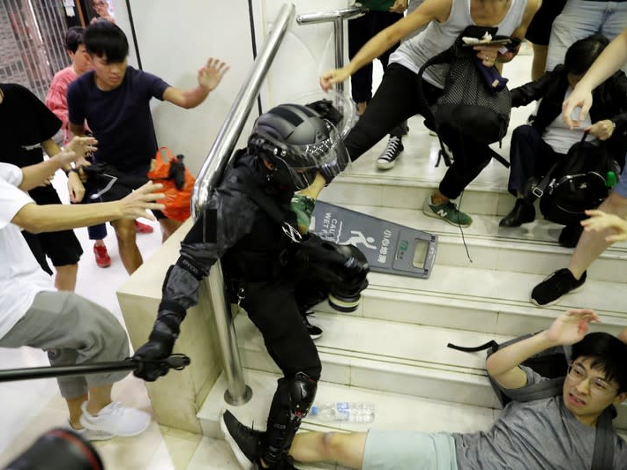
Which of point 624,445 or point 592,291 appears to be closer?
point 624,445

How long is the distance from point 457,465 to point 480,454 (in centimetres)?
10

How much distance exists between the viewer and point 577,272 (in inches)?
85.8

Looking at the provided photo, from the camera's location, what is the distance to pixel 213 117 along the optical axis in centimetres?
286

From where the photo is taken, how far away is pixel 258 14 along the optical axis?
8.23ft

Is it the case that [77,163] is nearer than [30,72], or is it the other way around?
[77,163]

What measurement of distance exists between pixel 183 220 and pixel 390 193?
1212mm

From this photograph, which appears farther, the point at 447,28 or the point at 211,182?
the point at 447,28

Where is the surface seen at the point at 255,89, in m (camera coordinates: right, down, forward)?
(-0.26, -0.64, 2.06)

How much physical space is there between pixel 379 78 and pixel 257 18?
214cm

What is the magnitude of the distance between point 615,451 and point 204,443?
1.64 m

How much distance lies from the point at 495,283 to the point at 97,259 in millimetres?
2607

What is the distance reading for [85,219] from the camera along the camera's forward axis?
1482mm

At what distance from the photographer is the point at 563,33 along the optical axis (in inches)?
99.1

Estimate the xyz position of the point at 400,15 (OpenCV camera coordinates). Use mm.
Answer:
(626, -1575, 3353)

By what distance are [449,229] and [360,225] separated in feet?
1.61

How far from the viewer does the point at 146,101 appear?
8.28ft

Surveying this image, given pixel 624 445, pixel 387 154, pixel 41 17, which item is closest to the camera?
pixel 624 445

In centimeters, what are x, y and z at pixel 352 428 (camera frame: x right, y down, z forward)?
(17, 85, 205)

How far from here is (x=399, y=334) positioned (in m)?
2.31

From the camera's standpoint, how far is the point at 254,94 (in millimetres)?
2042

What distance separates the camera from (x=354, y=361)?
217 centimetres

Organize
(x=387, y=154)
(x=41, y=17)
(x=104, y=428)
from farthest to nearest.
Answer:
(x=41, y=17) > (x=387, y=154) > (x=104, y=428)
